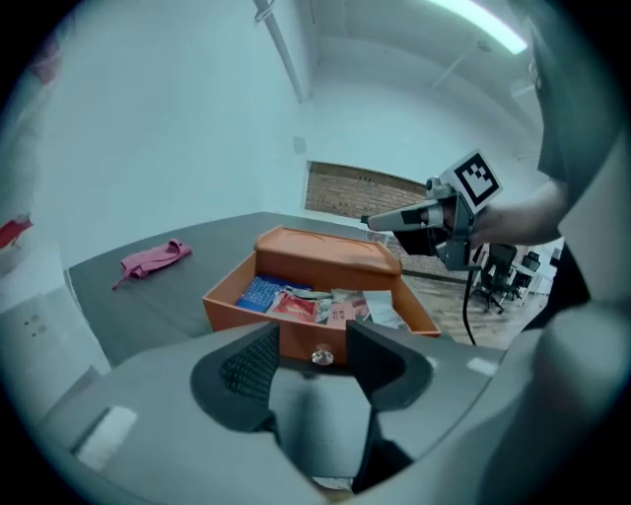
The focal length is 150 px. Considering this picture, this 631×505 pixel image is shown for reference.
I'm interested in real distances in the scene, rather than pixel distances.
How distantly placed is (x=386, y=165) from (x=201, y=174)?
1852mm

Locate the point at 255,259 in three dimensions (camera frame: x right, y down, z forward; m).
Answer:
(-0.085, 0.013, 0.222)

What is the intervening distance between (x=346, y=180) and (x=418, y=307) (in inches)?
75.43

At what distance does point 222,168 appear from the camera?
0.605 m

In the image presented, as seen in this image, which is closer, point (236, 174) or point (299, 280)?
point (299, 280)

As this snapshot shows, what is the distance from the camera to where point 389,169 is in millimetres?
1539

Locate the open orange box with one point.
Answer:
[242, 307]

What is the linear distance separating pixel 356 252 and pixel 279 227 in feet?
0.557

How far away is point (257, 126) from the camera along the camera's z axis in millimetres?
756

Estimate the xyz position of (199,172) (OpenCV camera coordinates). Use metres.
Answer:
(-0.455, -0.324, 0.484)

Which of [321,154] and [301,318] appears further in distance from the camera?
[321,154]

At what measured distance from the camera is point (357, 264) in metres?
0.216

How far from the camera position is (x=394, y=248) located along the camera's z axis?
1.963 meters

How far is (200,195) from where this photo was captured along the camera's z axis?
52.8 cm

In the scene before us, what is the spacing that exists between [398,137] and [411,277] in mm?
1958

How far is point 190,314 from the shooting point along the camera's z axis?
0.151 m

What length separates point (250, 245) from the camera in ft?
1.357

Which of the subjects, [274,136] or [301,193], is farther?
[301,193]
